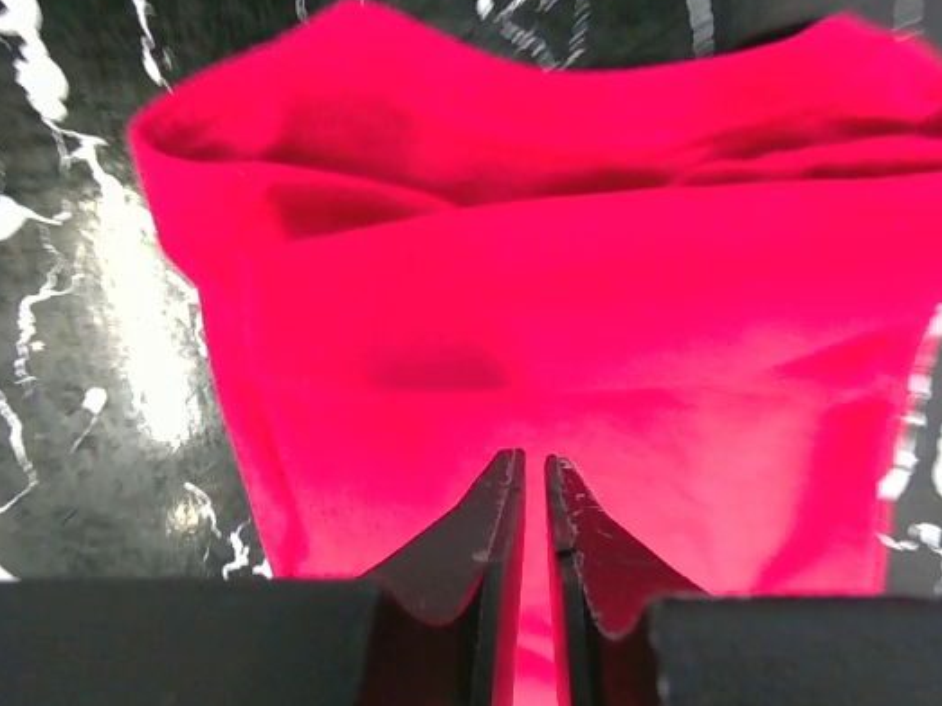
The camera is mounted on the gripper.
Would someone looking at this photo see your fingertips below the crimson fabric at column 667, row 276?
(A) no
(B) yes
B
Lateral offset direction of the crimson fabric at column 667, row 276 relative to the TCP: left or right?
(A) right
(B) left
A
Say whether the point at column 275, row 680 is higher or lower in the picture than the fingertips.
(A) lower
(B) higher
A
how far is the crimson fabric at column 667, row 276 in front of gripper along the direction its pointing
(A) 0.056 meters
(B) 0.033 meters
A
